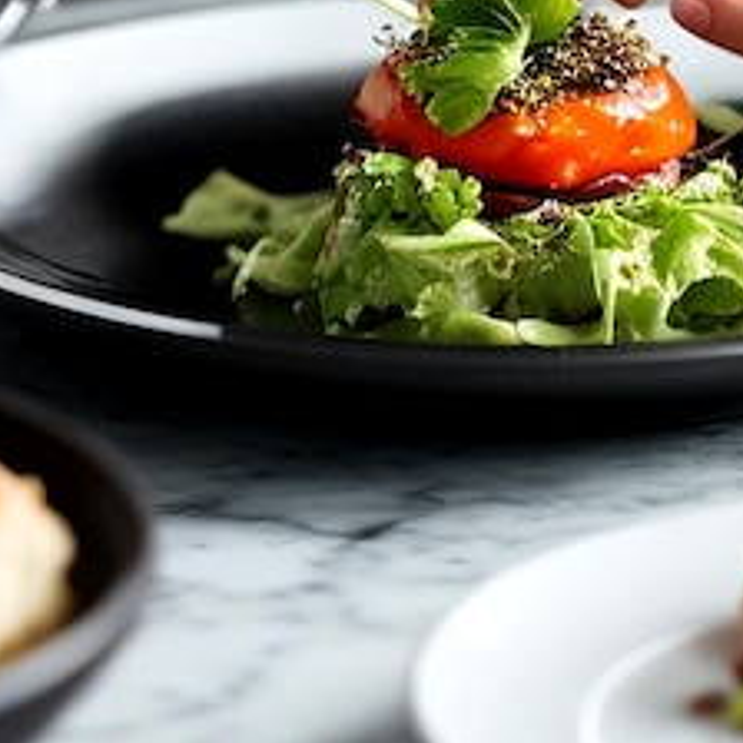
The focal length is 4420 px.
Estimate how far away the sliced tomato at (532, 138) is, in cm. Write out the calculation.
Opposite edges: (362, 126), (696, 128)
True size ~ 7.9 cm
Apparent size = sqrt((696 - 362)**2 + (128 - 126)**2) = 334 px
Depth = focal length * true size / apparent size = 4420 * 7.9 / 334 = 104.5 cm
